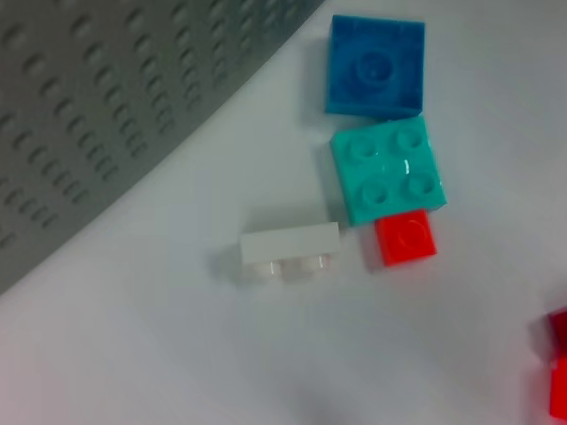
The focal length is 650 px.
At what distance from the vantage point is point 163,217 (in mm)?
215

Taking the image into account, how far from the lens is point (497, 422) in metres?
0.21

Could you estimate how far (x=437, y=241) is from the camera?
22.2 cm

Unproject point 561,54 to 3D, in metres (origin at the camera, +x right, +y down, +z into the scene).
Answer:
(0.098, -0.056, 0.238)

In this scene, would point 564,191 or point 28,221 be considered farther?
point 564,191

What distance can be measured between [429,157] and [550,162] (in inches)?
1.82

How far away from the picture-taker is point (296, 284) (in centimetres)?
21.5

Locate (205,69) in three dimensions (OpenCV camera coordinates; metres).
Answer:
(-0.021, -0.038, 0.172)

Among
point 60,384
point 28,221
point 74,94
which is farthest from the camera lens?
point 60,384

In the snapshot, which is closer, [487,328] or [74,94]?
[74,94]

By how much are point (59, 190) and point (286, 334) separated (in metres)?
0.09

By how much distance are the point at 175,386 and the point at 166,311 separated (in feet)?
0.08

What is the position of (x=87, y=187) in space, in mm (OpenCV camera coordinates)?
(-52, -7, 172)

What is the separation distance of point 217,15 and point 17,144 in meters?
0.05

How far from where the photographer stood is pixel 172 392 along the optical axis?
0.20 meters

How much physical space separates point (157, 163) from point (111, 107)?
6.2 centimetres

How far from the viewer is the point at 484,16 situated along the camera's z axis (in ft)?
0.78

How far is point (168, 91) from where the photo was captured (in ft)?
0.53

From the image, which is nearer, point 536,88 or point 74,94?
point 74,94

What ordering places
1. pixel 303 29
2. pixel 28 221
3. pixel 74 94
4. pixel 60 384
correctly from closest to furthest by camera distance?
pixel 74 94 → pixel 28 221 → pixel 60 384 → pixel 303 29

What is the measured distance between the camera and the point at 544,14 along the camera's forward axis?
9.46 inches

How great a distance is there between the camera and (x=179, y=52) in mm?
149

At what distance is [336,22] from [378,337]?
4.17 inches
